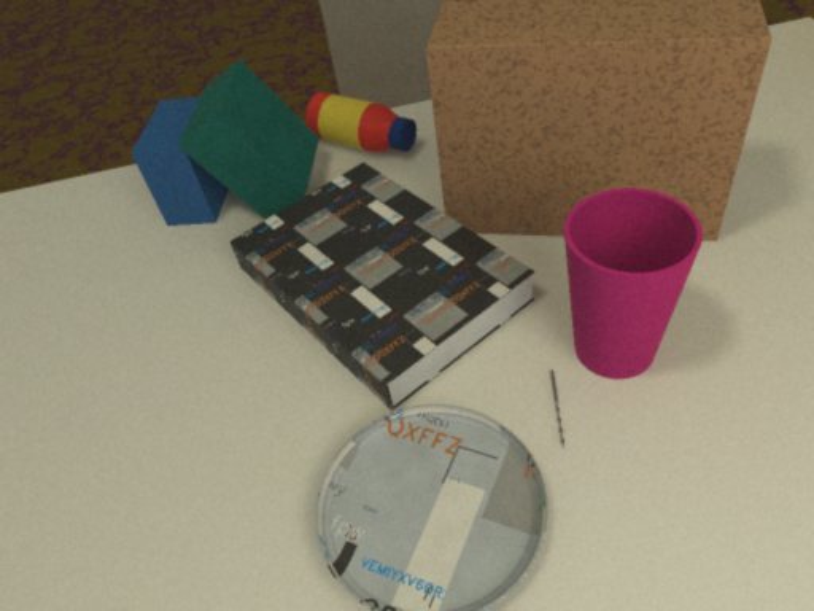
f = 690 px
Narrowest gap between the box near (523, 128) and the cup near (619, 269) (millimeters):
73 millimetres
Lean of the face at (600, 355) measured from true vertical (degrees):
6 deg
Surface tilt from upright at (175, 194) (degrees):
0 deg
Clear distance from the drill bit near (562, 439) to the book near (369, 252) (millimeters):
52 millimetres
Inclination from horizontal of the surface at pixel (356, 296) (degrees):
0 deg
